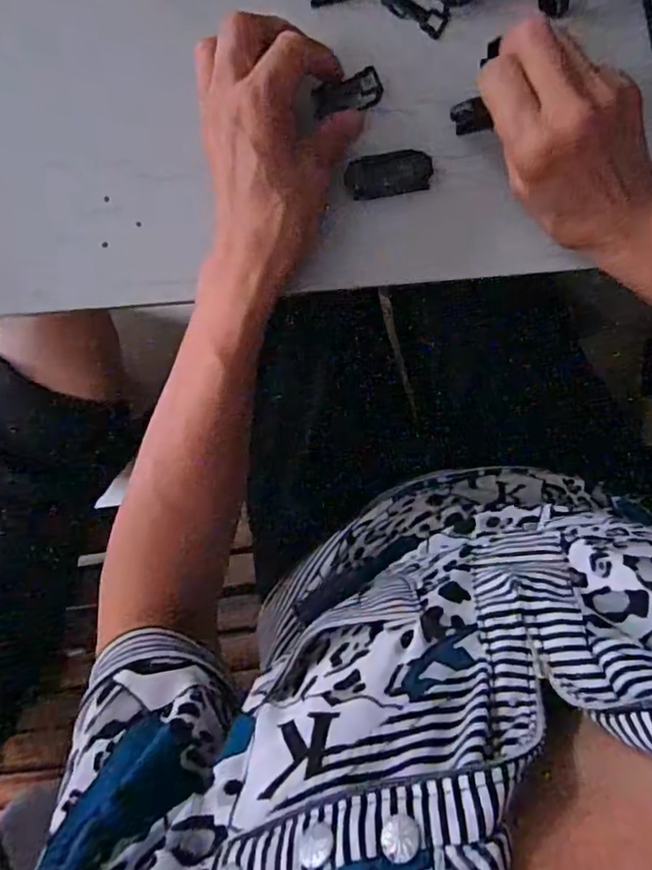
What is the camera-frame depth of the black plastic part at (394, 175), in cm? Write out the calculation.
Edge pixels: (343, 182), (433, 167)
True size across the line of sight ~ 5.4 cm
Apparent size = sqrt((433 - 343)**2 + (182 - 167)**2) = 91 px
Focal length ~ 570 px
Depth = focal length * true size / apparent size = 570 * 5.4 / 91 = 33.8 cm
